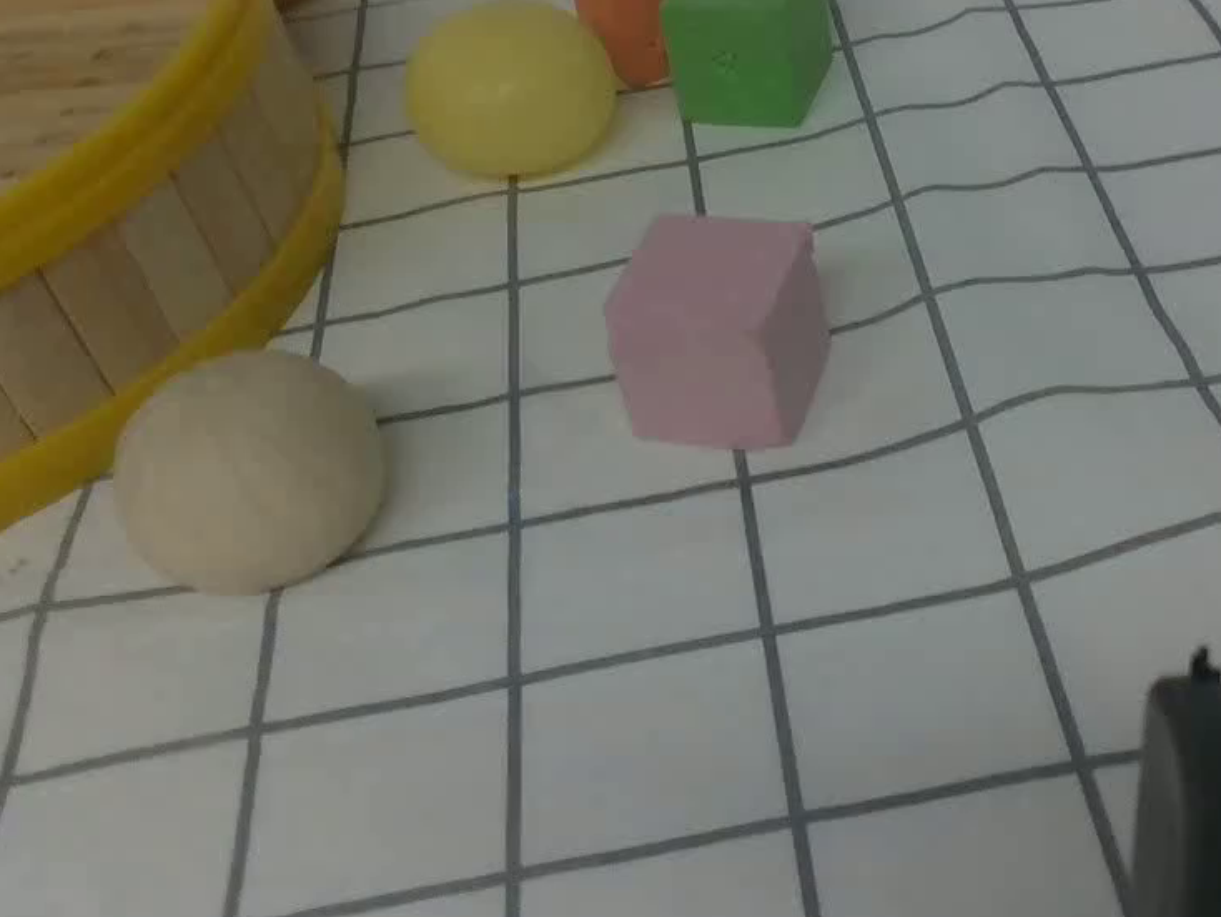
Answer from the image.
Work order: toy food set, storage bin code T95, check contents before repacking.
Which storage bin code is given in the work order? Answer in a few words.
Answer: Bin code T95
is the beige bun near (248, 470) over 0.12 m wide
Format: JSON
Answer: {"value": false}
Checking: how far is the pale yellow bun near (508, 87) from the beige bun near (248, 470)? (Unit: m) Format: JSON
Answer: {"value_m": 0.141}
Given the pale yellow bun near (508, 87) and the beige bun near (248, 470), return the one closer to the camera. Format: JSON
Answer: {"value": "beige bun"}
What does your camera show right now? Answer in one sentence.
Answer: A white cloth with a dark grid pattern holds a pink block, a green block, a yellow dome, a beige dome, part of an orange object and part of a round yellow-rimmed wooden container, with a dark shape at the right edge.
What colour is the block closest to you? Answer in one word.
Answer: Pink
